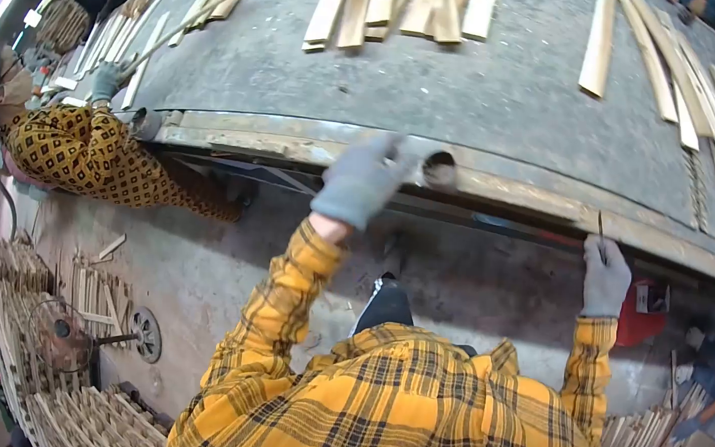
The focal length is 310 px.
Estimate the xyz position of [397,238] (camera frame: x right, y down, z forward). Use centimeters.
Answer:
(17.5, 6.6, 135.5)

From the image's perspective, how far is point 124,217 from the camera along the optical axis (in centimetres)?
186.3

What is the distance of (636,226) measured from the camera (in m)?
0.39

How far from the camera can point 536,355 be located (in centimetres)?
104.2

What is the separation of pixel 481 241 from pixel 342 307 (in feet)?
2.25

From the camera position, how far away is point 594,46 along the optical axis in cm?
44.0

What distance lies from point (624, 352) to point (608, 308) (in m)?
1.17

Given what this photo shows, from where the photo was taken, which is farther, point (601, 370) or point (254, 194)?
point (254, 194)

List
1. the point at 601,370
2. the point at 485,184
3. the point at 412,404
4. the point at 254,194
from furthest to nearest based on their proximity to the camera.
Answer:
the point at 254,194 → the point at 485,184 → the point at 601,370 → the point at 412,404

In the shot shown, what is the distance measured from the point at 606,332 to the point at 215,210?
1394 millimetres

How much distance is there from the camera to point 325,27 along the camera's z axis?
598mm

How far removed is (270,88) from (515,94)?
507mm

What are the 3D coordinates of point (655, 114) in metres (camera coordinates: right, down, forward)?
(0.618, -0.253, 0.393)

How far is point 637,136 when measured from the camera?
1.314ft

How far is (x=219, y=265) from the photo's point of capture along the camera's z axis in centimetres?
156.3

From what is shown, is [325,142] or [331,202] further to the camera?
[325,142]

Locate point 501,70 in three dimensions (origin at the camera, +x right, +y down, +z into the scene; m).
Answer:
(0.272, -0.308, 0.510)

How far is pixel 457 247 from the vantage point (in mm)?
1286

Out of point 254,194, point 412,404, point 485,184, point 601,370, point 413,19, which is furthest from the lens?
point 254,194

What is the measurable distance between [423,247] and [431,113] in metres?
0.87

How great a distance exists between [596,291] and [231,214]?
143.7 cm

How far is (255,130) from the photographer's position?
1.998 ft

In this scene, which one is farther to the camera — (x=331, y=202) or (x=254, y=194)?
(x=254, y=194)
